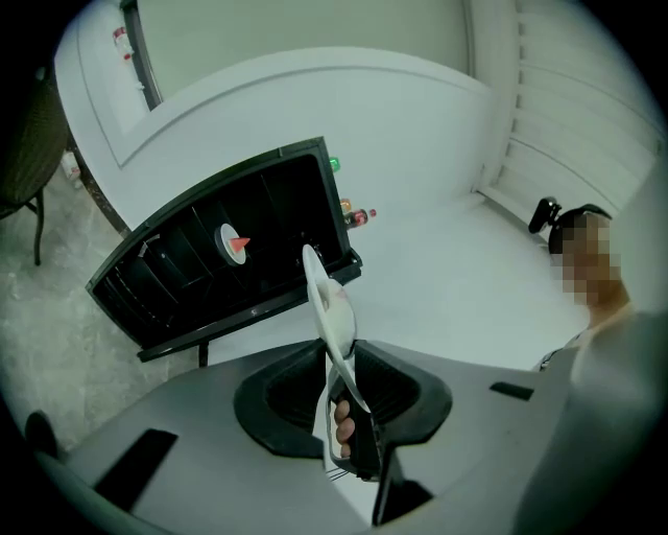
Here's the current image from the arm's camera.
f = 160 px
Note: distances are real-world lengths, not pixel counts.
Q: Say how far point (213,188) is from point (341,124). No need to be exact.
A: about 62cm
Q: Which has more distance from the camera: point (213,188) or point (318,134)?
A: point (318,134)
Q: Distance, point (318,134) to point (423,212)? No need to be exact.
A: about 99cm
Q: Quick check: how far is point (370,149) from point (354,140)? No need to be exact.
A: about 11cm
Q: What's the depth to point (423,212)? No need to be exact.
A: about 116cm
Q: Of the two, point (370,149) and point (440,184), which is closest to the camera?
A: point (370,149)
Q: Report the depth value at point (354,140). No need to be exact.
A: about 64cm
Q: What's the distance to point (341,124) from the camera position? No need to be exact.
A: about 57cm
